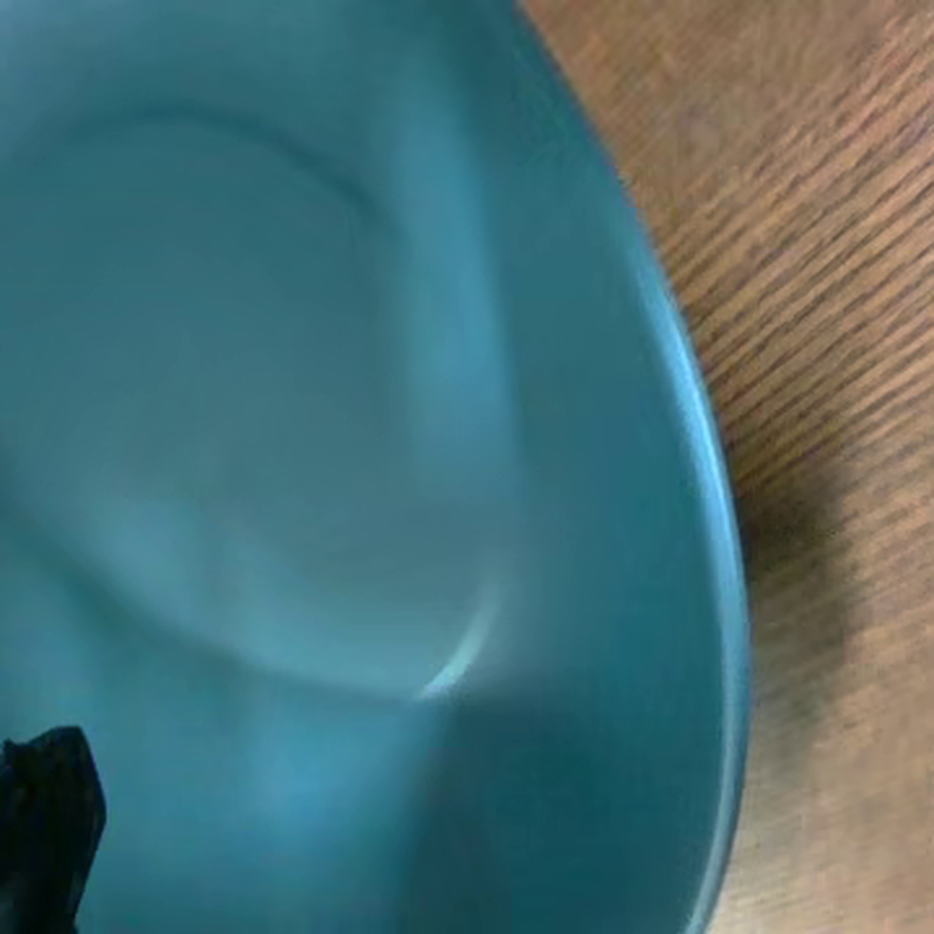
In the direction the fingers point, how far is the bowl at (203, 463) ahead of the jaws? 6.7 cm.
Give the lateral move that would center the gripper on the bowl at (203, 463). Left 5.5 cm.
